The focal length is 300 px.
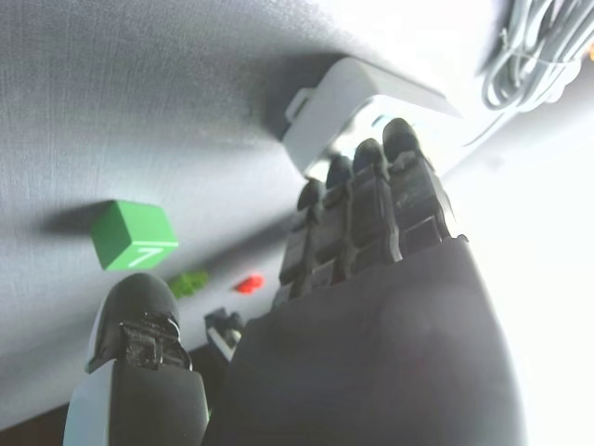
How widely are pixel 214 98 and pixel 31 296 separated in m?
0.182

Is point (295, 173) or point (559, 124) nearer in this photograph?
point (295, 173)

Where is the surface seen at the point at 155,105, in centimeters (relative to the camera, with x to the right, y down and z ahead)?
(-6.5, -5.2, 12.3)

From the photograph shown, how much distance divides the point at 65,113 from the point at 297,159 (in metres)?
0.106

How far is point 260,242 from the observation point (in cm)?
31.7

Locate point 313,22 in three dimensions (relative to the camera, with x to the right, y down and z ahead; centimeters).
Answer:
(0.0, -8.9, 12.9)

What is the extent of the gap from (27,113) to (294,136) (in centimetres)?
11.5

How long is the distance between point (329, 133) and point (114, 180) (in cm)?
10.9

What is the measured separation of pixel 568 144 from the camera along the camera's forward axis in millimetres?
422

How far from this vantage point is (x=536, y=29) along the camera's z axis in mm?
190

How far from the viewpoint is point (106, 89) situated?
0.351 ft

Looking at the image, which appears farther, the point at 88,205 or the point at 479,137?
the point at 479,137

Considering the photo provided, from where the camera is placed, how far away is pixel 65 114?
107 millimetres

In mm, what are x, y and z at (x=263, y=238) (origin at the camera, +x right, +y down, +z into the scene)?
(-53, 7, 312)

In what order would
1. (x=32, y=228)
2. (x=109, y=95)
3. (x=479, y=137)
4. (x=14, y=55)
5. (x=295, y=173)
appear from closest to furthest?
1. (x=14, y=55)
2. (x=109, y=95)
3. (x=32, y=228)
4. (x=295, y=173)
5. (x=479, y=137)

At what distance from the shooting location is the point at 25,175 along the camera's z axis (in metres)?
0.118

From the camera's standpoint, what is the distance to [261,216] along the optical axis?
267 millimetres

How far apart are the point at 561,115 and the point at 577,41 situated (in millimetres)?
269

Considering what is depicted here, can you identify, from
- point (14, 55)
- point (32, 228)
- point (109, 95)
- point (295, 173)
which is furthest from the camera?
point (295, 173)

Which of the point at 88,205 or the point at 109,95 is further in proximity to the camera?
the point at 88,205

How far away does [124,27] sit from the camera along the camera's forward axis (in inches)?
3.68

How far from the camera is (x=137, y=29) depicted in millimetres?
96

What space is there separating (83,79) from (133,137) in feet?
0.106
